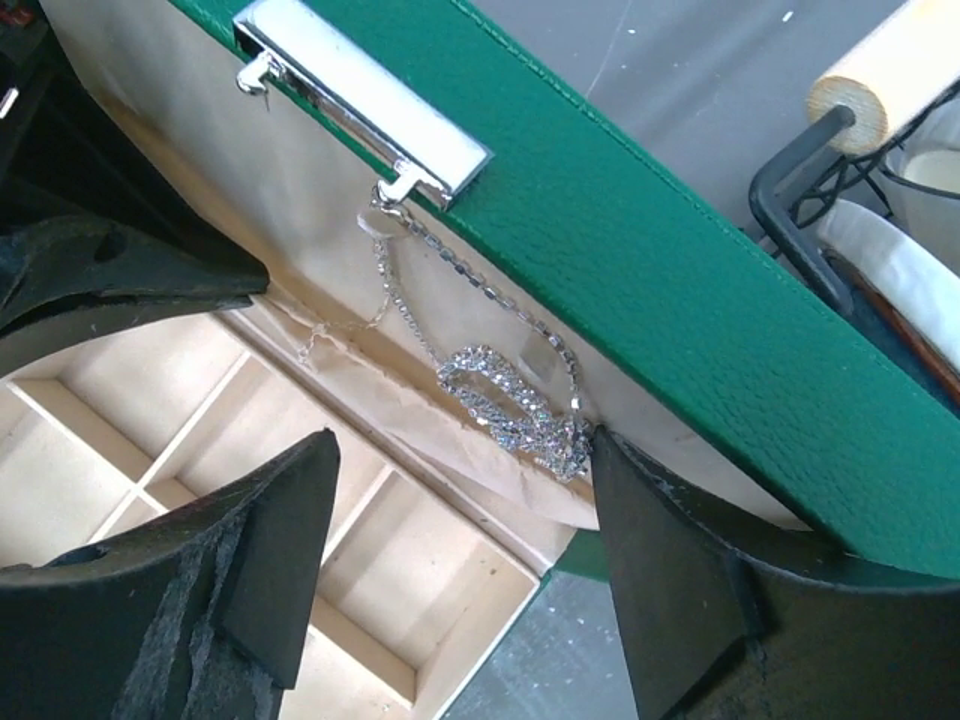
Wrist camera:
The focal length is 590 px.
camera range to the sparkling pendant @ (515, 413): 0.155 m.
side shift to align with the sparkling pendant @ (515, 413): Right 0.013 m.
